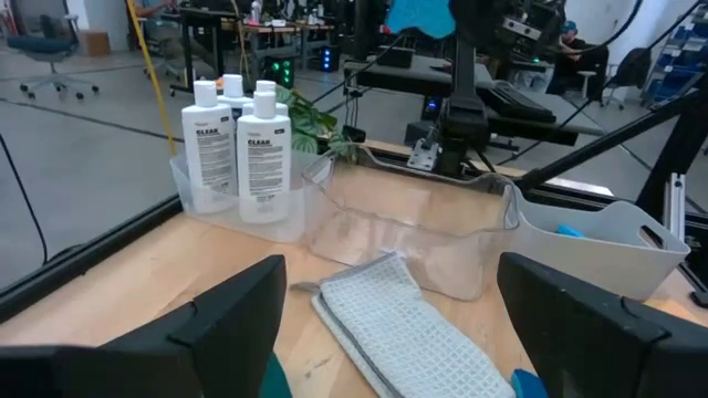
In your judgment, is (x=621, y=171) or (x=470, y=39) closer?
(x=470, y=39)

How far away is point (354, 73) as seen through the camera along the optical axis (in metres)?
1.152

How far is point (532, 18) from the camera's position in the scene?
1.291 ft

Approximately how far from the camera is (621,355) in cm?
6.3

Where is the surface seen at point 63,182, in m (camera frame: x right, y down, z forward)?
(-1.861, -0.123, 2.246)

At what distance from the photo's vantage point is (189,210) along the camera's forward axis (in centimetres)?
50.4

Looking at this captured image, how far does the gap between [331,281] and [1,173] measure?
2.934 metres

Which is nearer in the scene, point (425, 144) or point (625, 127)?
point (625, 127)

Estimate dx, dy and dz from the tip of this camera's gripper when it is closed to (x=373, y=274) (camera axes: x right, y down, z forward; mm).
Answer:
(8, 62, 292)

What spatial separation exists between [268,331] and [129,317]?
0.332 meters

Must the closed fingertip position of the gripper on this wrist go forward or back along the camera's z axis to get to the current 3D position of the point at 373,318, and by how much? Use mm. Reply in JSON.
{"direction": "forward", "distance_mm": 244}

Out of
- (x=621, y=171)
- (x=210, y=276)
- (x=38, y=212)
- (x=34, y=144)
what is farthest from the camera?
(x=621, y=171)

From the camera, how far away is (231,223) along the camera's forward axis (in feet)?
1.618

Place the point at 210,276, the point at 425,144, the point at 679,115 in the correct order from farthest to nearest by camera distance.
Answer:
the point at 425,144
the point at 679,115
the point at 210,276

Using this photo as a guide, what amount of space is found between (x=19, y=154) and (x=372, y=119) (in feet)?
9.753

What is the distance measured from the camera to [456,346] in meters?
0.334

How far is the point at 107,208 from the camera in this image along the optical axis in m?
2.046

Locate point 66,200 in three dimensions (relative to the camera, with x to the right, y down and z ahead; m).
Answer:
(-1.694, -0.010, 2.068)

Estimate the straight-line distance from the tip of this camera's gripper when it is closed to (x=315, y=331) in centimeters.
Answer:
27.6

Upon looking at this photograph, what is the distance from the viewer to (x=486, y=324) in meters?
0.391

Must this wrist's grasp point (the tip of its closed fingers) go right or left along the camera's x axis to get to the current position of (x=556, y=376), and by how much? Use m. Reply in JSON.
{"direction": "right", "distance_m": 0.035}

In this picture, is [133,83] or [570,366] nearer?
[570,366]

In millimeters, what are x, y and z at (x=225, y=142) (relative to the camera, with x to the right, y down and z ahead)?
(-179, -82, 484)

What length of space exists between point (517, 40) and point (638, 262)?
11.77 inches

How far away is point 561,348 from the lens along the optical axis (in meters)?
0.079

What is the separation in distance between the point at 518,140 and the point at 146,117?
11.844ft

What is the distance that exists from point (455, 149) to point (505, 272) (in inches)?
25.11
